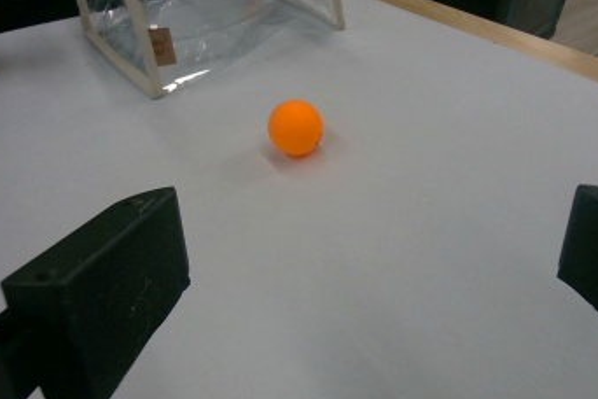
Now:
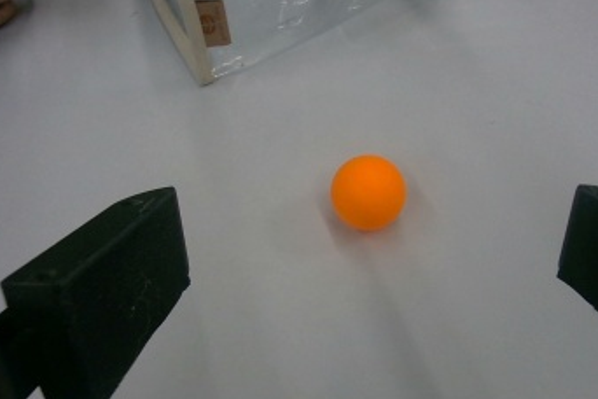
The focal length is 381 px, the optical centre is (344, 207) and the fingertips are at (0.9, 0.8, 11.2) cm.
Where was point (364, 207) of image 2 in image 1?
[293, 132]
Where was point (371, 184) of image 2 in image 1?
[296, 117]
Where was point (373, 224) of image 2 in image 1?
[300, 150]
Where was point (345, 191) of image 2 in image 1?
[278, 125]
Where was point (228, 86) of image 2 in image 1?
[176, 98]
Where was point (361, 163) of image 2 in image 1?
[287, 104]
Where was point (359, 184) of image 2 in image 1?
[286, 118]
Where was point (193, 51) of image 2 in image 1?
[144, 74]
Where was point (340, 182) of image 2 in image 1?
[273, 121]
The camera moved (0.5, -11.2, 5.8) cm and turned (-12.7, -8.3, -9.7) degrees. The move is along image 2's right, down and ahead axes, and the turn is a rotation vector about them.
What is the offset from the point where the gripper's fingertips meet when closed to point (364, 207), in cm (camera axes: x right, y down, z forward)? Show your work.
Match in image 1: (293, 132)
Lens distortion: small
With the camera's turn undone = (293, 132) rotated by (12.7, 8.3, 9.7) degrees = (368, 36)
Shift in y = 36 - 207 = -171 px
Pixels from centre = 36 - 207 = -171 px
Depth = (focal length * move down - pixels from centre * move ahead) / shift = (381 * (-11.2) - (-171) * 5.8) / (-171) = (-4267.2 - (-991.8)) / (-171) = -3275.4 / (-171) = 19.2 cm
Right of the camera = (x - centre x) * depth / focal length = (364 - 344) * 19.2 / 381 = 1.0 cm
Down from the camera = (y - centre y) * depth / focal length = (207 - 207) * 19.2 / 381 = 0.0 cm
From the fingertips = (right, down, depth) - fingertips = (1.0, 0.0, 19.2) - (0.9, 0.8, 11.2) = (0.1, -0.8, 8.0) cm
Between the fingers? no
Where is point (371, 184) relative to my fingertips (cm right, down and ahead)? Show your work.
Match in image 1: (296, 117)
Lens distortion: small
With the camera's turn undone = (296, 117) rotated by (12.7, 8.3, 9.7) degrees = (374, 19)
Shift in y = 19 - 184 = -165 px
Pixels from centre = 19 - 207 = -188 px
Depth = (focal length * move down - pixels from centre * move ahead) / shift = (381 * (-11.2) - (-188) * 5.8) / (-165) = (-4267.2 - (-1090.4)) / (-165) = -3176.8 / (-165) = 19.3 cm
Right of the camera = (x - centre x) * depth / focal length = (371 - 344) * 19.3 / 381 = 1.4 cm
Down from the camera = (y - centre y) * depth / focal length = (184 - 207) * 19.3 / 381 = -1.2 cm
From the fingertips = (right, down, depth) - fingertips = (1.4, -1.2, 19.3) - (0.9, 0.8, 11.2) = (0.5, -2.0, 8.1) cm
Between the fingers? no
